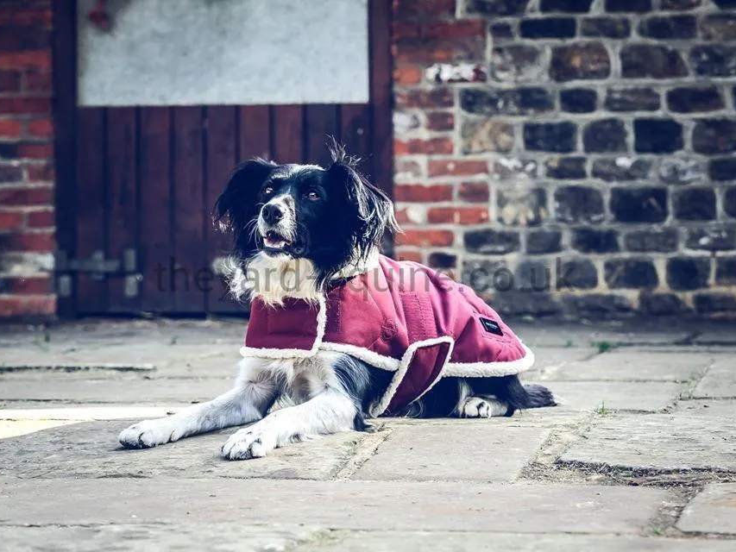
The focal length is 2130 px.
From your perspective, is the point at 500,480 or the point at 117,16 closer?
the point at 500,480

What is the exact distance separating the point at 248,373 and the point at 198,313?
6343 millimetres

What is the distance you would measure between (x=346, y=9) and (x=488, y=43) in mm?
872

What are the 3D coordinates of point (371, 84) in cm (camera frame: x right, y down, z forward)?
(2, -111, 1235)

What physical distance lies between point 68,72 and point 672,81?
3532mm

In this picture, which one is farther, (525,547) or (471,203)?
(471,203)

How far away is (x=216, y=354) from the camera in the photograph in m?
9.88

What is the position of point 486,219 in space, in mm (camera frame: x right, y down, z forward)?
(680, -325, 12220)

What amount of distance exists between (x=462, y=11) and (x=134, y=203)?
2.29m

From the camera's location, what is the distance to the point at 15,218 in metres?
12.6

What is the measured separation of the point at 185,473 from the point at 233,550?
138 cm

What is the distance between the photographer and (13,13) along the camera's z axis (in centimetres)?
1254

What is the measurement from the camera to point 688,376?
26.1 feet

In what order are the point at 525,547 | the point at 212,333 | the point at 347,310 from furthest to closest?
the point at 212,333, the point at 347,310, the point at 525,547

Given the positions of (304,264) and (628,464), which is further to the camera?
(304,264)

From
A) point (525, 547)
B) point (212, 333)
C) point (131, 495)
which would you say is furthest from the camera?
point (212, 333)

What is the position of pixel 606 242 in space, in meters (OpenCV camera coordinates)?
(1.36, -0.19, 12.13)

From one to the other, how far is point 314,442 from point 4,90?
7391mm

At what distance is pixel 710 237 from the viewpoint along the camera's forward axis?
1206 cm

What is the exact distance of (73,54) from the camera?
12.6 meters

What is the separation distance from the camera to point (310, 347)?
6044mm

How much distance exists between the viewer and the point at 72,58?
41.2 feet

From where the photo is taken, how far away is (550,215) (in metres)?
12.2
